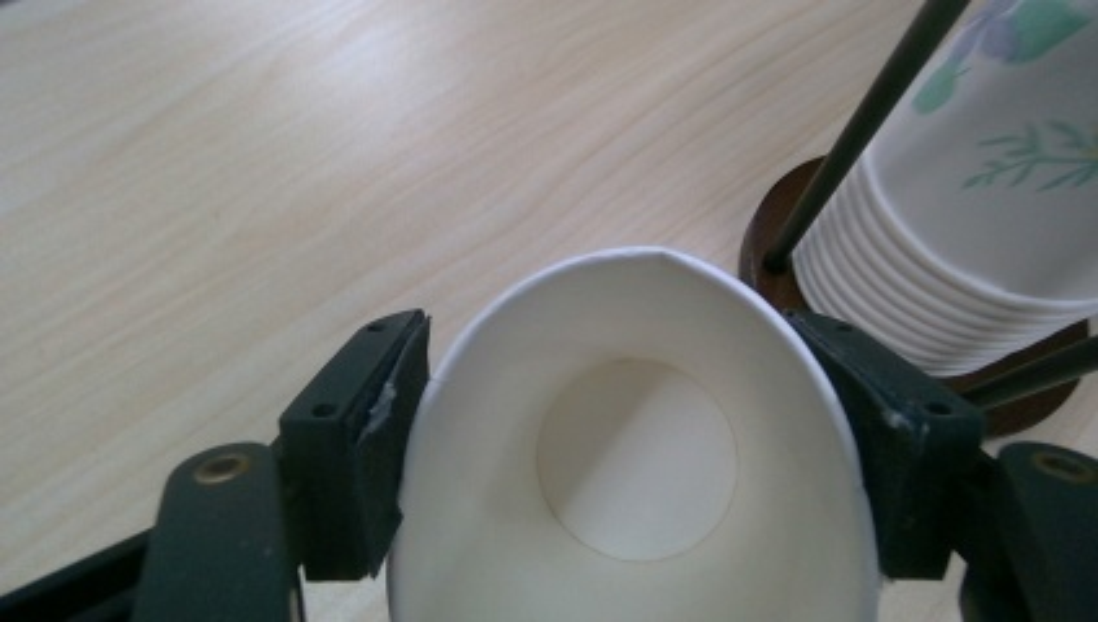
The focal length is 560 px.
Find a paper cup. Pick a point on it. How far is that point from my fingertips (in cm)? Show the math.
Where the fingertips would meet: at (597, 348), depth ≈ 11.4 cm
Paper cup: at (630, 488), depth ≈ 12.1 cm
Ahead = object depth − fingertip depth = 12.1 − 11.4 = 0.7 cm
Right of the fingertips ≈ 0.8 cm
Down from the fingertips ≈ 3.1 cm
Distance = √(ahead² + right² + down²) = √(0.7² + 0.8² + 3.1²) = 3.3 cm
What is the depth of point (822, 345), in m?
0.083
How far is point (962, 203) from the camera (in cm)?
12.0
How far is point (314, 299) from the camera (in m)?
0.188
